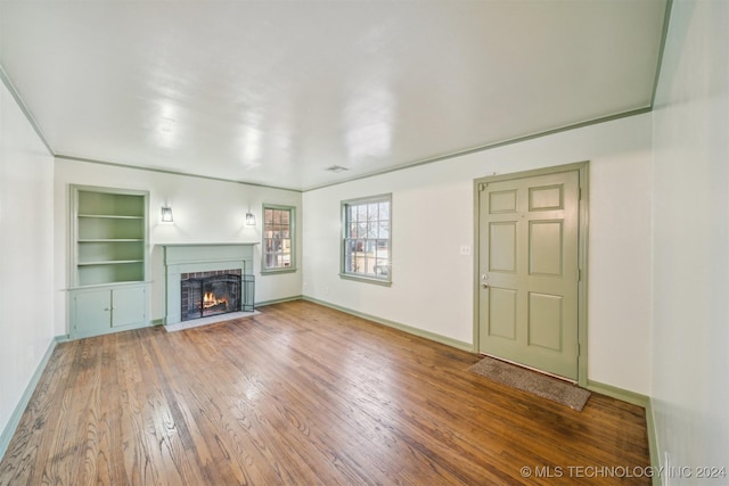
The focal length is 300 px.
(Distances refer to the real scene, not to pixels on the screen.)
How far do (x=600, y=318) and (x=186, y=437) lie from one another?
11.8ft

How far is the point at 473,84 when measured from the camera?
86.0 inches

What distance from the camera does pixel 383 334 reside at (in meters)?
4.40

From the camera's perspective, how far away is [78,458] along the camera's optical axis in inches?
75.7

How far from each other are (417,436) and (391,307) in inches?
103

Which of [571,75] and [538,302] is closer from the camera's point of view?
[571,75]

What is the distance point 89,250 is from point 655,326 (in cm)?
673

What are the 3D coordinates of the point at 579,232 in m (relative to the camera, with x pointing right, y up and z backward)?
(2.08, 0.10, -2.87)

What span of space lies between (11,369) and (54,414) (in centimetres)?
50

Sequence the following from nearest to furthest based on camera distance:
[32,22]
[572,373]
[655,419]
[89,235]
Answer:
[32,22] < [655,419] < [572,373] < [89,235]

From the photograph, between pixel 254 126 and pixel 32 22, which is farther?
pixel 254 126

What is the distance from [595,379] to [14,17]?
4838 millimetres

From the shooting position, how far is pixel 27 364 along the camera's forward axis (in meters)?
2.61

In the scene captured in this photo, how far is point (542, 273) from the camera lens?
3123 mm

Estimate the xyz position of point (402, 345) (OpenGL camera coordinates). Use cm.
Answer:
(51, -136, -393)

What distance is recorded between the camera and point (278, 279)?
6.32m

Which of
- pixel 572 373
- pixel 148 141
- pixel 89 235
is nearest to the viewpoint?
pixel 572 373

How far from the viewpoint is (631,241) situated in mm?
2578

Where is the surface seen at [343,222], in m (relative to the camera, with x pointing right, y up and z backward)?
(-0.41, 0.40, -5.70)

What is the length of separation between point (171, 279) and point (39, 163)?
2.25 metres

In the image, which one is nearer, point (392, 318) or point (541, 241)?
point (541, 241)

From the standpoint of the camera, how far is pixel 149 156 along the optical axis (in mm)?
4074

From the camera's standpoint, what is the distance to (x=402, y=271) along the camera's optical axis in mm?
4551
